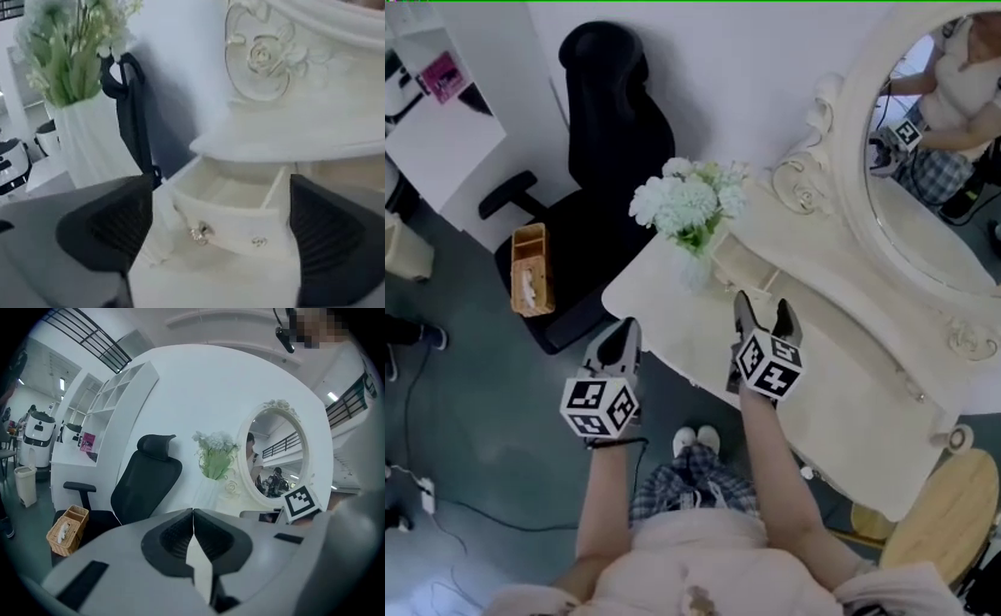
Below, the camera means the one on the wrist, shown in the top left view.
I'd like to know which is nearer the camera: the spot at pixel (293,61) or the small drawer seen at (232,201). Use a full sentence. -> Of the spot at pixel (293,61) and the small drawer seen at (232,201), the camera is closer to the spot at pixel (293,61).
I'd like the distance from the camera to the spot at pixel (216,68). Tell me briefly. -> The depth of the spot at pixel (216,68) is 359 millimetres.
Which is at a greater distance from the camera, the spot at pixel (338,164) or the spot at pixel (161,40)? Use a full sentence. -> Depth comparison of the spot at pixel (338,164) and the spot at pixel (161,40): the farther is the spot at pixel (161,40).
What's the z-distance of the spot at pixel (235,168) from the camera? Use a full sentence. -> Measured from the camera, the spot at pixel (235,168) is 274 millimetres away.
Which has the lower depth value, the spot at pixel (244,68) or the spot at pixel (124,20)? Use a full sentence. -> Comparing the spot at pixel (244,68) and the spot at pixel (124,20), the smaller distance from the camera belongs to the spot at pixel (124,20).
